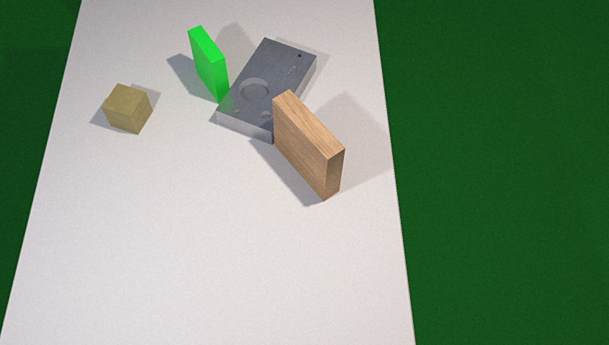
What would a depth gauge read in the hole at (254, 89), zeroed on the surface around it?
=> 0.5 inches.
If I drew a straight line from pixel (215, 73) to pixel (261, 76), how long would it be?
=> 3.0 inches.
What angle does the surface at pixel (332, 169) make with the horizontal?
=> 90 degrees.
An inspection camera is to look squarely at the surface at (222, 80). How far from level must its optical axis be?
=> 0 degrees.
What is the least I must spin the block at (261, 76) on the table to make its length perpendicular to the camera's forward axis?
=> 65 degrees.
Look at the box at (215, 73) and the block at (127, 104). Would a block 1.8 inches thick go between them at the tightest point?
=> Yes.
